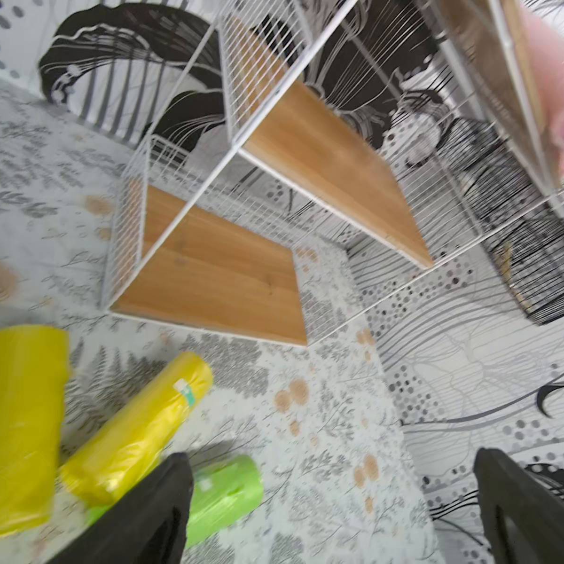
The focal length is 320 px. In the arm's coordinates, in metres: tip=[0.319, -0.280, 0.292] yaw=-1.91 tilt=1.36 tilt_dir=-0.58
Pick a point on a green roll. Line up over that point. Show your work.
Green roll: at (222, 493)
Going straight down, the gripper lands at: (40, 558)
Error right in the picture ≈ 0.107 m
Error up in the picture ≈ 0.048 m
Picture right, in the arm's axes = (cos(yaw), sin(yaw)) = (cos(-1.91), sin(-1.91)) = (-0.333, -0.943)
Picture up, in the arm's axes = (-sin(yaw), cos(yaw)) = (0.943, -0.333)
Move = error right · picture right + error up · picture up = 0.107 · (-0.333, -0.943) + 0.048 · (0.943, -0.333) = (0.010, -0.117) m
Target = tip + move = (0.319, -0.280) + (0.010, -0.117) = (0.329, -0.397) m
Length of the move = √(0.010² + (-0.117)²) = 0.117 m
Lined up to begin with (within 0.02 m)? 0.117 ≥ 0.02, so no
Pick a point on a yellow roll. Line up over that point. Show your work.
Yellow roll: at (137, 428)
Going straight down, the gripper lands at: (40, 558)
Error right in the picture ≈ 0.016 m
Error up in the picture ≈ 0.078 m
Picture right, in the arm's axes = (cos(yaw), sin(yaw)) = (cos(-1.91), sin(-1.91)) = (-0.333, -0.943)
Picture up, in the arm's axes = (-sin(yaw), cos(yaw)) = (0.943, -0.333)
Move = error right · picture right + error up · picture up = 0.016 · (-0.333, -0.943) + 0.078 · (0.943, -0.333) = (0.068, -0.041) m
Target = tip + move = (0.319, -0.280) + (0.068, -0.041) = (0.387, -0.321) m
Length of the move = √(0.068² + (-0.041)²) = 0.079 m
Lined up to begin with (within 0.02 m)? 0.079 ≥ 0.02, so no
